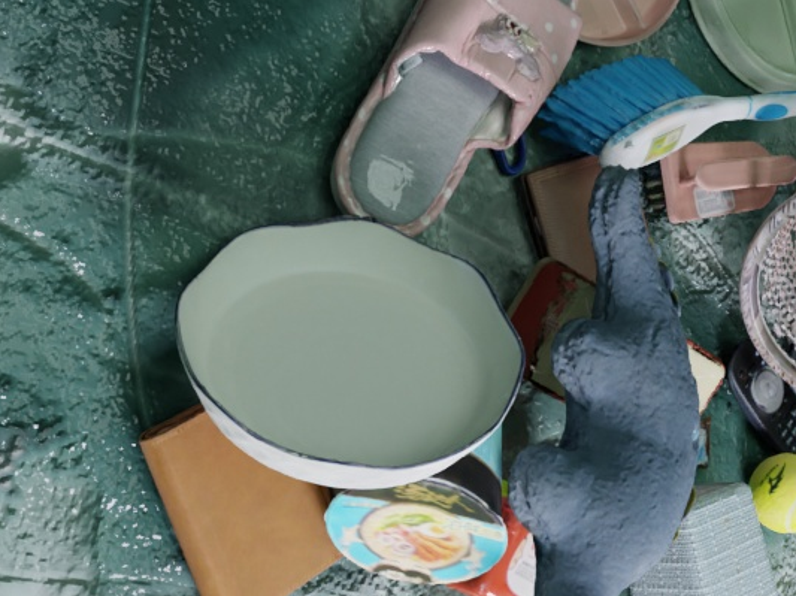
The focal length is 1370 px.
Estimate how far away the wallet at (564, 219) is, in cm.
105.1
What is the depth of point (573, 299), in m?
0.968
